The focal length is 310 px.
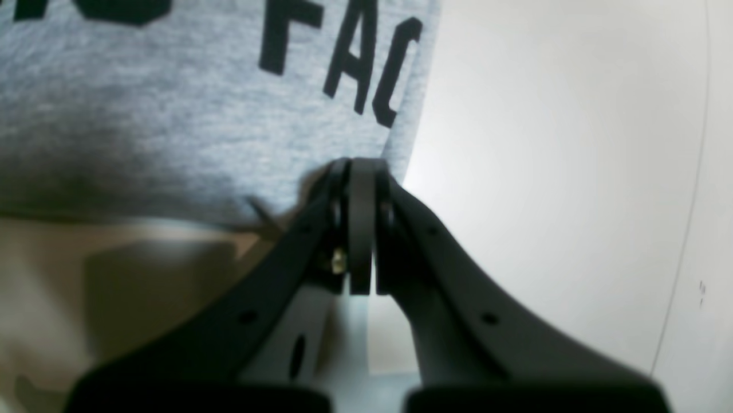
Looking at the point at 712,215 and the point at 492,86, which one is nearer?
the point at 492,86

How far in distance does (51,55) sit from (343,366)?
0.467ft

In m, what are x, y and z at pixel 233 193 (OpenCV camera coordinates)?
(-0.046, -0.005, 0.108)

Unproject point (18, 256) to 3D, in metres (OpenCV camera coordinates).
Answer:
(-0.107, 0.015, 0.094)

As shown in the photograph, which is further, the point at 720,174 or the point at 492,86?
the point at 720,174

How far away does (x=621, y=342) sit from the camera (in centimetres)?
18.1

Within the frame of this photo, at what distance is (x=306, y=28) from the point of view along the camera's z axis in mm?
112

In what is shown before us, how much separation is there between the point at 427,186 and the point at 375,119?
0.036 m

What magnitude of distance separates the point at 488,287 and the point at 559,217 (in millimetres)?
117

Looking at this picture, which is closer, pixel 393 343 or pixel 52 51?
pixel 52 51

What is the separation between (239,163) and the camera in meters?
0.108

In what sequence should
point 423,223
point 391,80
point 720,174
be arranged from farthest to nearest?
point 720,174, point 391,80, point 423,223

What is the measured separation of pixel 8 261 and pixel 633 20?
0.275 meters

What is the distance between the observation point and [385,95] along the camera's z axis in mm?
124

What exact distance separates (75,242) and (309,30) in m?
0.104

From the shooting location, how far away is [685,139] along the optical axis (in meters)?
0.178

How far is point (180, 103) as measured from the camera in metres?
0.102

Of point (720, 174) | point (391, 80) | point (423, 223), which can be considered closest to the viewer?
point (423, 223)

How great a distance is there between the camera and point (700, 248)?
0.194 meters

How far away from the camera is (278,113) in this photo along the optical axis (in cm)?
11.2

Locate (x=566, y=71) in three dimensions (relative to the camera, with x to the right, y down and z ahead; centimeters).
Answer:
(9.5, -6.5, 14.9)

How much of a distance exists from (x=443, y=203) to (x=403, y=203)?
5.1cm

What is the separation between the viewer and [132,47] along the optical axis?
0.316ft
